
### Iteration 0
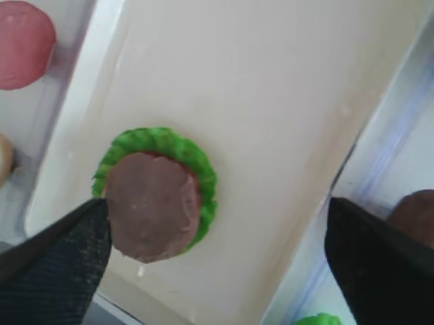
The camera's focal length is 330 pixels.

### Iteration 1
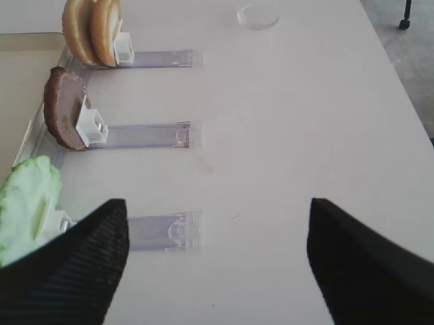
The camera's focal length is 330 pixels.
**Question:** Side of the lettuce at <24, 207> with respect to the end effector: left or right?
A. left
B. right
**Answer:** A.

